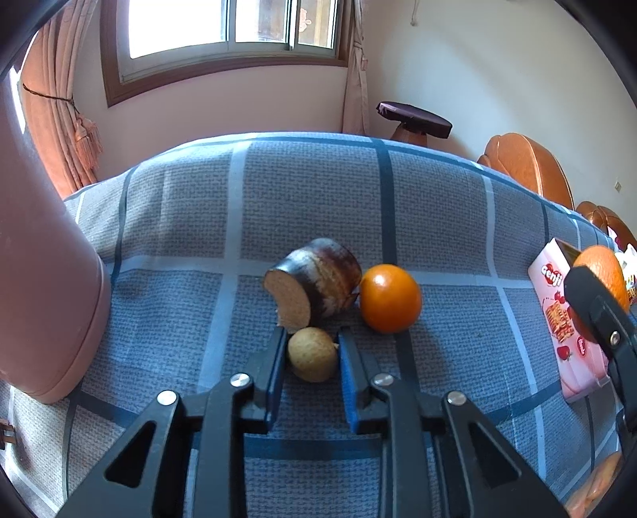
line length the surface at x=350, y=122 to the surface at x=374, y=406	2304 mm
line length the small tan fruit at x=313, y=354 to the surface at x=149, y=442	76 mm
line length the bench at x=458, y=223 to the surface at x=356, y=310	111 mm
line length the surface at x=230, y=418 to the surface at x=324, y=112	1997 mm
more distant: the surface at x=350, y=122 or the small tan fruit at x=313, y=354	the surface at x=350, y=122
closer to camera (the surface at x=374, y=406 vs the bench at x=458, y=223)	the surface at x=374, y=406
